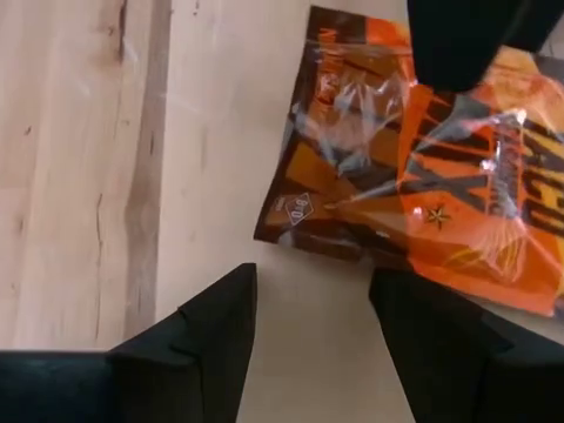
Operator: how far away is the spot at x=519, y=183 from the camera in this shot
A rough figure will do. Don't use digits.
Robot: Eleven centimetres.
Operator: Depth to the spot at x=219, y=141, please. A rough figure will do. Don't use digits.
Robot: Thirteen centimetres.
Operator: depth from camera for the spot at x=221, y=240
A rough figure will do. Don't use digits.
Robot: Twelve centimetres.
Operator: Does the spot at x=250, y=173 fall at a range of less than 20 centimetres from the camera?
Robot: Yes.
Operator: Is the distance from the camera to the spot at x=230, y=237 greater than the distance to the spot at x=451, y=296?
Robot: Yes.
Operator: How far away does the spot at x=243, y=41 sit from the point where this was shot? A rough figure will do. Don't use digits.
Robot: Thirteen centimetres.
